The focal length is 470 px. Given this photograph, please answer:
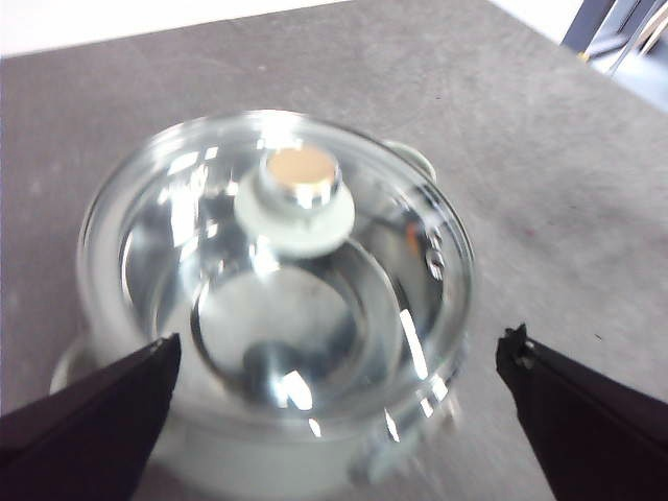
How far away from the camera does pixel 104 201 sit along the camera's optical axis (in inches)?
11.75

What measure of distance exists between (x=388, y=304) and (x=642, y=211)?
1.366 ft

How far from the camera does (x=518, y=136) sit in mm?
668

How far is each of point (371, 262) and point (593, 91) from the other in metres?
0.614

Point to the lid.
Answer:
(277, 262)

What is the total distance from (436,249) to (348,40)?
539mm

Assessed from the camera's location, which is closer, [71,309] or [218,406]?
[218,406]

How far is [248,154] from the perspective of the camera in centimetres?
35.8

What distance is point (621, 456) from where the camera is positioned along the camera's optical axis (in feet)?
0.282

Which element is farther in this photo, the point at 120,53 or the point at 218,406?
the point at 120,53

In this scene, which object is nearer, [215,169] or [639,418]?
[639,418]

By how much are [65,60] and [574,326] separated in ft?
2.215

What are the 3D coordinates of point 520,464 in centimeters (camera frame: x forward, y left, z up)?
(37.6, -14.1, -16.9)

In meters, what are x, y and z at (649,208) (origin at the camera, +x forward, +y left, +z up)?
(0.615, -0.398, 0.055)

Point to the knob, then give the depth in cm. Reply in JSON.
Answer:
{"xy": [294, 192], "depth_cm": 25.3}

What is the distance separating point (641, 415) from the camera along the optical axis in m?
0.085

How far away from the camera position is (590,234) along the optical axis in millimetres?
563

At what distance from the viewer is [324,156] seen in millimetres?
273

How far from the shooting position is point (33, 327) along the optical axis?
0.383 meters
